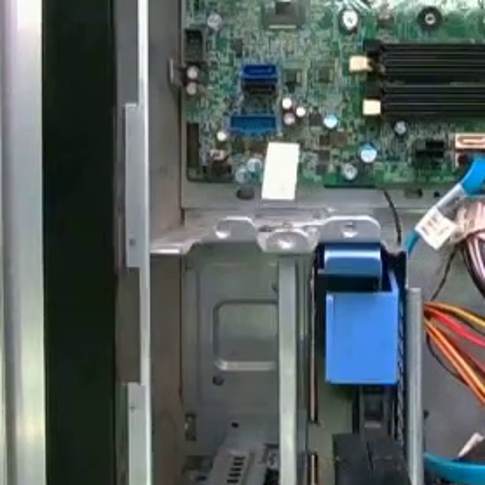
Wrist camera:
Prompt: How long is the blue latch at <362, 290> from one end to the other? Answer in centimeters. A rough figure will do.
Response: 4

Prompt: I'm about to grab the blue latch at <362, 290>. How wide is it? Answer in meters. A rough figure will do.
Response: 0.02

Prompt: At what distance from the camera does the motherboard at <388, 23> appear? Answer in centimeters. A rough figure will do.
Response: 33

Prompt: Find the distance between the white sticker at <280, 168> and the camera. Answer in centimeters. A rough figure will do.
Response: 28

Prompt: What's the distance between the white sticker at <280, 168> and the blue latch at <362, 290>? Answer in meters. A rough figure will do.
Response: 0.09

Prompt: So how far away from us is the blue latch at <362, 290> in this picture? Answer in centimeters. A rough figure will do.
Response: 20

